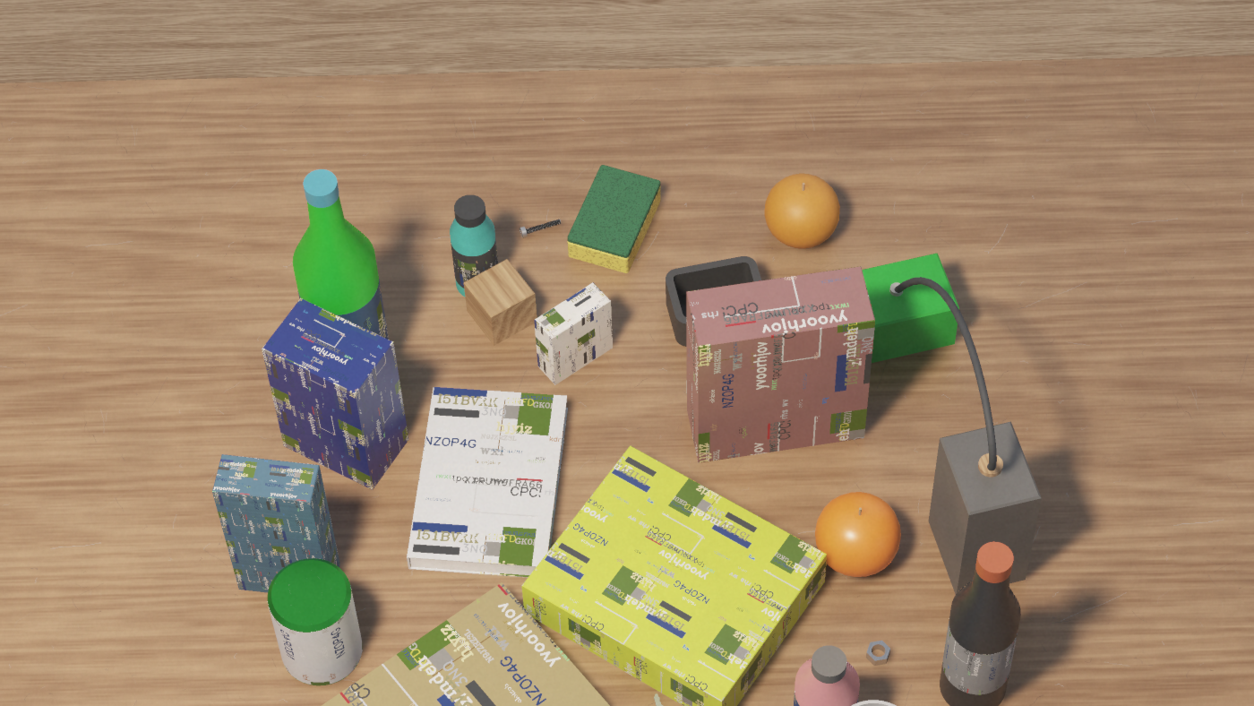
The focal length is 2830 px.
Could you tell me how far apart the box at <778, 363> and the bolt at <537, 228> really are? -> 0.38m
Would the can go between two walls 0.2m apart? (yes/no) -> yes
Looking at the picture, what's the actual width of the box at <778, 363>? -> 0.17m
